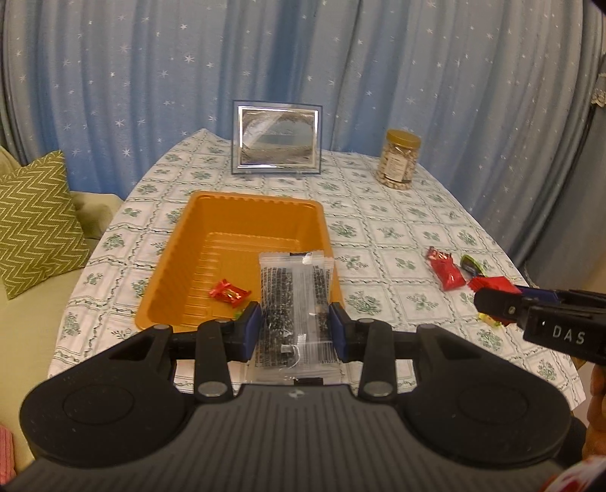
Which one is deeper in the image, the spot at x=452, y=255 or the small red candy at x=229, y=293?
spot at x=452, y=255
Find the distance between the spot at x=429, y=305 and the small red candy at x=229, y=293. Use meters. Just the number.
0.296
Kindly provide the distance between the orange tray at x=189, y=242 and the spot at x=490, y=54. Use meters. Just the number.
1.183
